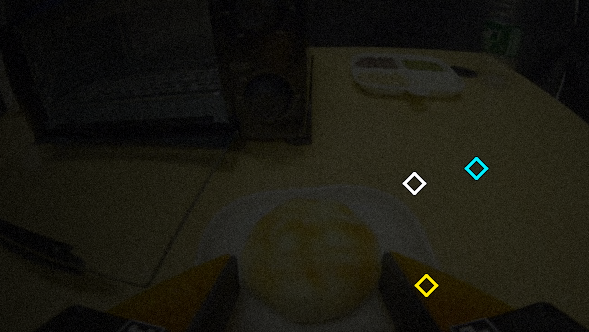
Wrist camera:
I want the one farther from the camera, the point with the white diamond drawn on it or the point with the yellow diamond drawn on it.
The point with the white diamond drawn on it
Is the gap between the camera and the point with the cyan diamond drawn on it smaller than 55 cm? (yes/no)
Yes
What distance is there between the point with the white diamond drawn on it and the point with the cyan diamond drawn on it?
7.1 cm
